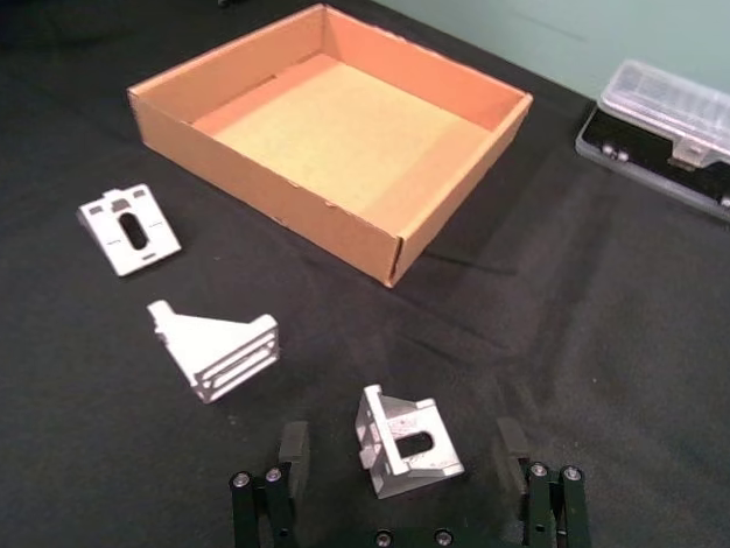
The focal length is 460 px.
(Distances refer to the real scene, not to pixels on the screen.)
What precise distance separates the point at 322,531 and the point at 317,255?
0.15 metres

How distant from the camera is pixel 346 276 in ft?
0.88

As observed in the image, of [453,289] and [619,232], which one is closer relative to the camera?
[453,289]

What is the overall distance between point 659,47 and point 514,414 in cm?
62.4

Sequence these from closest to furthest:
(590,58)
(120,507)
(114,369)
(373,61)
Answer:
(120,507) < (114,369) < (373,61) < (590,58)

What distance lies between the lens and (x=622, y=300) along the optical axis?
286 millimetres

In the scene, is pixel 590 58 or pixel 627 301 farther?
pixel 590 58

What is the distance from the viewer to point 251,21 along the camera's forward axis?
1.483 feet

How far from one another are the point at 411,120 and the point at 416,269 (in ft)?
0.52

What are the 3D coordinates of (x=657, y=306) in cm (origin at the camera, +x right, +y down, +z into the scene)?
(18.5, 2.0, 28.8)

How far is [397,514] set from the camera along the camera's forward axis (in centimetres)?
19.2

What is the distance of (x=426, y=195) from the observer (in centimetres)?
31.8

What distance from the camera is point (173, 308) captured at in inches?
9.36

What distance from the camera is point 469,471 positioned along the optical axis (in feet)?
0.68

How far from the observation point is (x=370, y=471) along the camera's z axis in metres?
0.20

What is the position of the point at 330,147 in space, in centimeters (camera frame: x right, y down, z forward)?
(-2.5, -9.3, 33.8)

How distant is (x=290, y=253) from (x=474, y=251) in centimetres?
11.6
